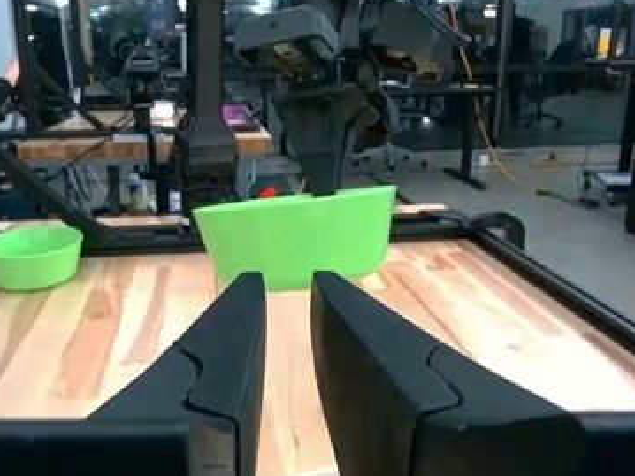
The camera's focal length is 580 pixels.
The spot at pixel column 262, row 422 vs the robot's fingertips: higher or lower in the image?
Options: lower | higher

lower

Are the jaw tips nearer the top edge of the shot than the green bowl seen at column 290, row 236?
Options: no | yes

no

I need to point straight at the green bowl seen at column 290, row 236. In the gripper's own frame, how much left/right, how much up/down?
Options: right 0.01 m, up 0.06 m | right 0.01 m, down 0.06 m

right 0.01 m, down 0.06 m

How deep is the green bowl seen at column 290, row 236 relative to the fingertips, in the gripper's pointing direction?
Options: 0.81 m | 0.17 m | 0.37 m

0.17 m

